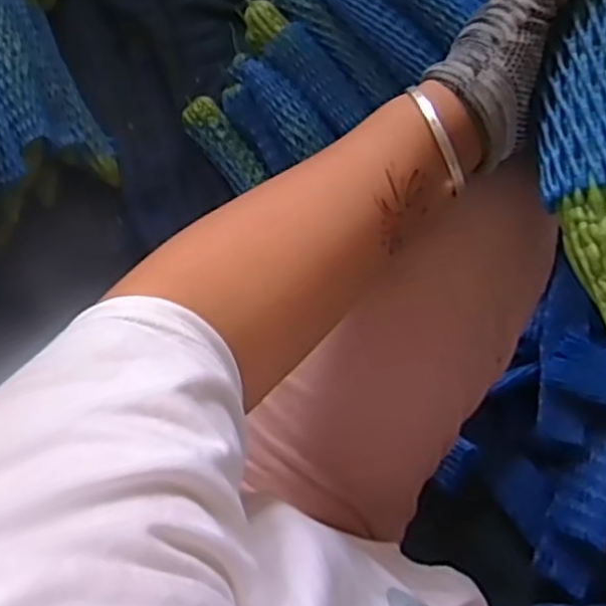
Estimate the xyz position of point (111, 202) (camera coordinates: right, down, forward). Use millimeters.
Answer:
(-231, -123, 800)

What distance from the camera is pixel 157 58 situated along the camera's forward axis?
2.713 ft

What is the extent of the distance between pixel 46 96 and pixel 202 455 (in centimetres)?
63.2

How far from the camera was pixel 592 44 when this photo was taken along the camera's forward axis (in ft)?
1.18

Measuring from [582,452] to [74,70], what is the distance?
2.346 ft

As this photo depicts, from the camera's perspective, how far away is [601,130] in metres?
0.35

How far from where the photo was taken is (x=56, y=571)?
0.510 ft

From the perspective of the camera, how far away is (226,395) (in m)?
0.27

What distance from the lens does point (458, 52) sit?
371mm

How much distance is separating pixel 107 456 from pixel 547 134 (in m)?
0.28

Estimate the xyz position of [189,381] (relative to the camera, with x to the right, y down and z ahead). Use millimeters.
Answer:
(-41, 25, 248)

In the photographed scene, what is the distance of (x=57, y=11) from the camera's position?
83.3cm

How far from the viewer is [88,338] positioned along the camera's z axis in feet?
0.84

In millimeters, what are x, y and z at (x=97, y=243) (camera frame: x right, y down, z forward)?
(-249, -75, 811)

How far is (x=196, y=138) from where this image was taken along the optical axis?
0.81 m
